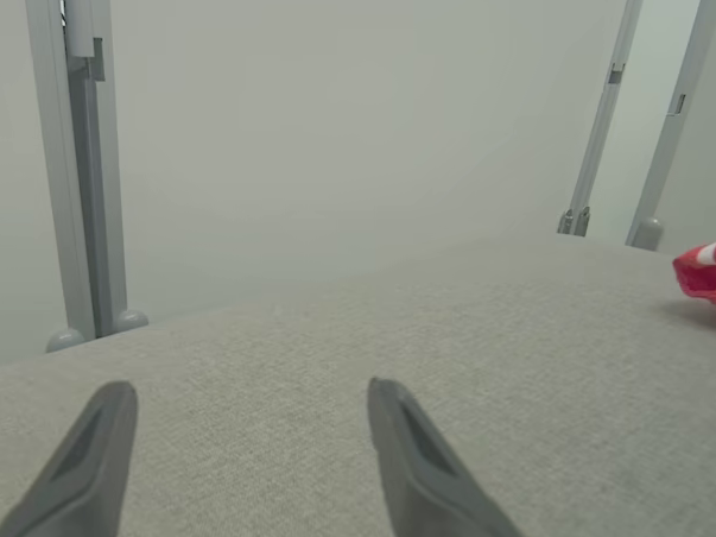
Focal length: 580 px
Estimate the distance between the camera and point (582, 117). Give it in cm. Answer in JSON. Answer: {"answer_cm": 117.0}
What's the camera's distance to point (690, 190)? Give it in cm. Answer in JSON. Answer: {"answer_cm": 108.6}
I need to know: is point (604, 140) nearer the camera than point (346, 184) is? Answer in JSON. Answer: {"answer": false}
From point (500, 42), how far is point (604, 140)? Give it in cm. Answer in JSON. Answer: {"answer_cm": 39.4}
Check whether the distance from the camera to point (232, 59) exceeds 100 centimetres. Answer in JSON. Answer: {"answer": false}
Estimate the distance that separates point (582, 117) and point (232, 59). Give it in cm. Answer in JSON. Answer: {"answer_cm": 76.2}
What's the z-distance of point (565, 95) from the camera? Give it in cm. Answer in JSON. Answer: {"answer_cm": 110.4}
